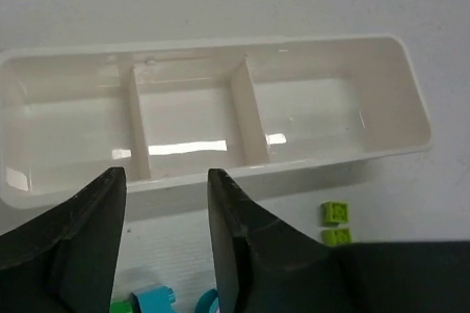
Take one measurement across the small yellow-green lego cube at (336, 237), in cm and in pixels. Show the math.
Physical size ≈ 2.3 cm
Edge pixels: (322, 237), (350, 237)
Size in pixels = 350 - 322 = 28 px
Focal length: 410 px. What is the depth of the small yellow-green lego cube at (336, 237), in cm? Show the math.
Distance from the camera = focal length * physical size / size in pixels = 410 * 2.3 / 28 = 33.7 cm
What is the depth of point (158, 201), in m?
0.305
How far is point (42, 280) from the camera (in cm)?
6.5
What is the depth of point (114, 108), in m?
0.313
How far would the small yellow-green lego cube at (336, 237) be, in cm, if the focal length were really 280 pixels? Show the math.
Distance from the camera = focal length * physical size / size in pixels = 280 * 2.3 / 28 = 23.0 cm
